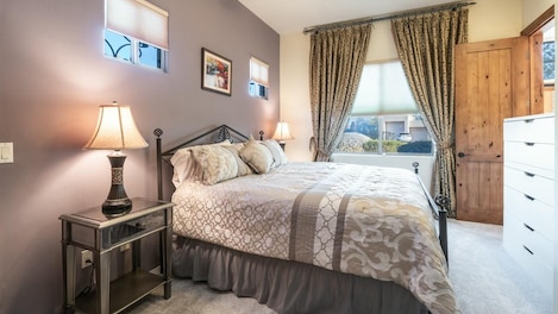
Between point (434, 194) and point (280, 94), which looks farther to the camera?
point (280, 94)

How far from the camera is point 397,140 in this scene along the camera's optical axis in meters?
4.07

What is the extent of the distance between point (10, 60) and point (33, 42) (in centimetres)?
17

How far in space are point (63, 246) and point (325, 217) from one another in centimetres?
159

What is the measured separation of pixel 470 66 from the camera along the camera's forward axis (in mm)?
3291

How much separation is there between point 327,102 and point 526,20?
109 inches

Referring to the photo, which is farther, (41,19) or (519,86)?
(519,86)

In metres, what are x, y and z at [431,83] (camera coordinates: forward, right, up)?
(3.53, 2.22, 1.08)

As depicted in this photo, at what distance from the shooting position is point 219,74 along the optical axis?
3.08m

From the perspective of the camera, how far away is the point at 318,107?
14.3 ft

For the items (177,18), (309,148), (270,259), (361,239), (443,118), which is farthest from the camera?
(309,148)

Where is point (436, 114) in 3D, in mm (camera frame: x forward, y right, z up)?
(3564, 2294, 627)

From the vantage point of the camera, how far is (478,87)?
129 inches

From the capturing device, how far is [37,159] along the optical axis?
1.56 m

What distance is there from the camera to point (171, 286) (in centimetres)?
209

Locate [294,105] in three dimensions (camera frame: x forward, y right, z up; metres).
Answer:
(4.61, 0.30, 0.98)

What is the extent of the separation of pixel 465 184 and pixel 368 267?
9.26 feet

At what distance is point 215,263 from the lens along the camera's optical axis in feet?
6.62

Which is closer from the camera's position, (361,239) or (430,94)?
(361,239)

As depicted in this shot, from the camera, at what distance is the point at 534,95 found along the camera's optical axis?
9.95 ft

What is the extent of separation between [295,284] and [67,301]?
4.61ft

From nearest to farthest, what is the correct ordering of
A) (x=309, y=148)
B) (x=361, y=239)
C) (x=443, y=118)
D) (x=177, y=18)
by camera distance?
(x=361, y=239), (x=177, y=18), (x=443, y=118), (x=309, y=148)

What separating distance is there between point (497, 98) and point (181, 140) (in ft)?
13.1
